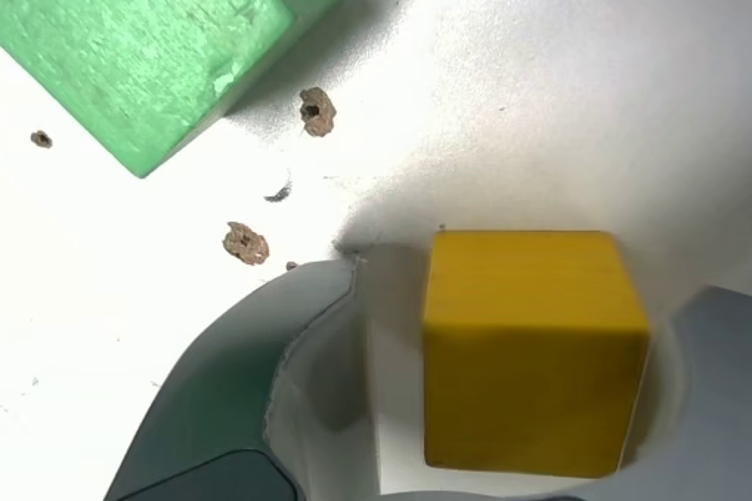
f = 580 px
Reading the image from left to right, which do you come to first, the yellow cube near (535, 328) or the green cube near (145, 48)?

the green cube

If the yellow cube near (535, 328) is dragged toward the green cube near (145, 48), which side of the yellow cube near (535, 328) leads, left or right?

left

